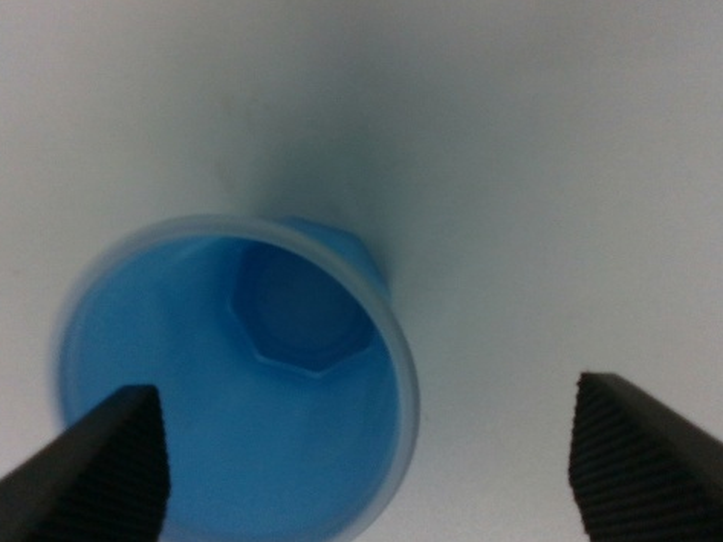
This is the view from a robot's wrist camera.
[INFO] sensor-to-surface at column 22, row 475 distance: 8.9 centimetres
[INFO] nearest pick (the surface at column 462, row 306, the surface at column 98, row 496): the surface at column 98, row 496
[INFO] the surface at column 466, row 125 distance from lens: 17.8 centimetres
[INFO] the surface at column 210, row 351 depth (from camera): 19.0 centimetres
